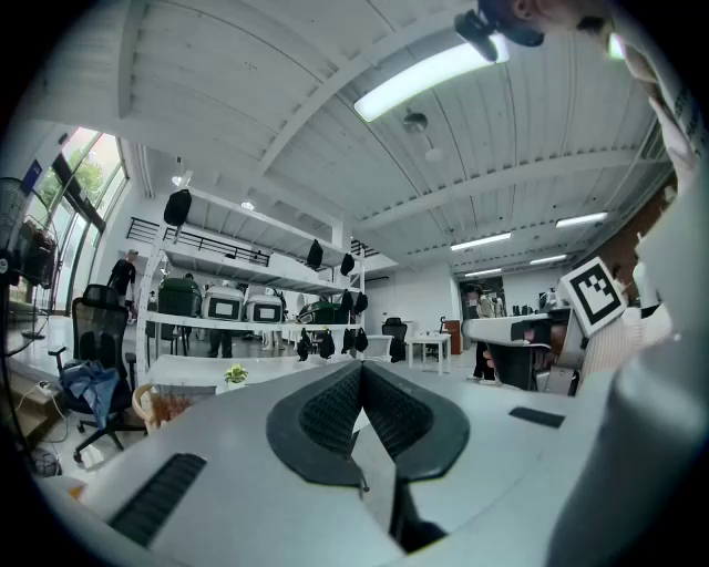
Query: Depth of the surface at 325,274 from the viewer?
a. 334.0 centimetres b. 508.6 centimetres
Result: b.
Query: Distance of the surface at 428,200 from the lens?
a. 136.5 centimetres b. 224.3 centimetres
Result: b.
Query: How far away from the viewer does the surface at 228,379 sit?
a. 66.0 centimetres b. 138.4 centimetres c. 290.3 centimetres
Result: a.
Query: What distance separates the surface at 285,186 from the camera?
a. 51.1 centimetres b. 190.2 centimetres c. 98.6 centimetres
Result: b.
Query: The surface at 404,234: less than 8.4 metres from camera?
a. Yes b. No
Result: a.
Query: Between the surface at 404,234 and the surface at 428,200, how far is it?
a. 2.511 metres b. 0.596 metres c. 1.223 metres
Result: c.
